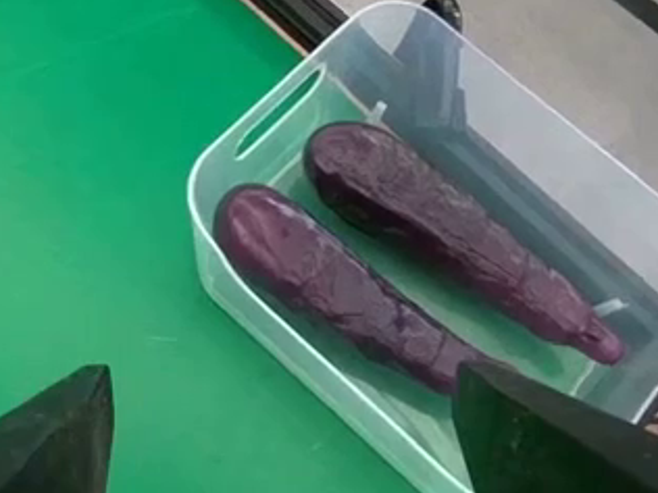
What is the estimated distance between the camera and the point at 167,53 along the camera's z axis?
1.154ft

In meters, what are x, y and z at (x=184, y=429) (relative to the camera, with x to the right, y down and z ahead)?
(-0.064, 0.081, 0.288)

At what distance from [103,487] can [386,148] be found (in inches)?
9.43

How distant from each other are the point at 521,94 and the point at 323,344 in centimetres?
13.2

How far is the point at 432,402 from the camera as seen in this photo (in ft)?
1.011

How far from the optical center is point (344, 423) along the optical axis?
1.008 feet

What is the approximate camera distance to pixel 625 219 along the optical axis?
0.309m

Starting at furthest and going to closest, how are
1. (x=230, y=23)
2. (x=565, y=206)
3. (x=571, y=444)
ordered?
(x=230, y=23) > (x=565, y=206) > (x=571, y=444)

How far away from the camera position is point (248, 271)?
28.6 cm

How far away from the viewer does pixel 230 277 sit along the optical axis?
264mm

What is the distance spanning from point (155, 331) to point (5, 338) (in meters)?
0.068

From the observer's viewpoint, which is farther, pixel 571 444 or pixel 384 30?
pixel 384 30

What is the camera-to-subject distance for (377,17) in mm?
292

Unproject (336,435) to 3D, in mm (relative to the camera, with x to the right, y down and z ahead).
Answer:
(3, 86, 305)

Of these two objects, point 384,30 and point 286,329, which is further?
point 384,30

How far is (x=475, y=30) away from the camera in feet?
4.911

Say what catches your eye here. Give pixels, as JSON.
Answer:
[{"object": "clear tub", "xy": [523, 246]}]

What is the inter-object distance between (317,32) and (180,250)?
0.459ft
